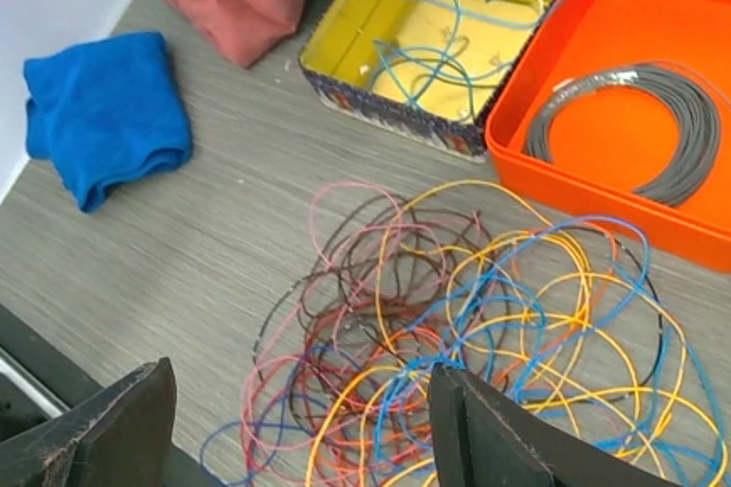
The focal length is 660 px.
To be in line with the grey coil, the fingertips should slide 25.3 centimeters to the right.
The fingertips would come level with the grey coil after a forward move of 30.6 centimeters.
